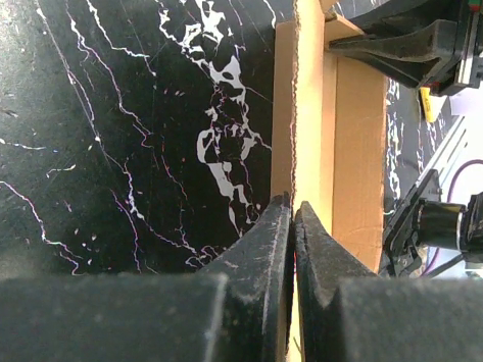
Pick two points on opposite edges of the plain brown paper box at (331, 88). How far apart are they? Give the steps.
True size ≈ 9.1 cm
Edge pixels: (273, 87), (385, 90)
Size in the image = √((385 - 273)² + (90 - 87)²) = 112 px
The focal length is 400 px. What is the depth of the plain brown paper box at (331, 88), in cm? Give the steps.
Depth = focal length × true size / size in the image = 400 × 9.1 / 112 = 32.5 cm
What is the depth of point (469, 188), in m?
0.815
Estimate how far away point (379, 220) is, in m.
0.324
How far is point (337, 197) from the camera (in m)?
0.325
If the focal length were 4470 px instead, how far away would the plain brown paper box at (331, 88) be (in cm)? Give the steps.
Depth = focal length × true size / size in the image = 4470 × 9.1 / 112 = 363.2 cm
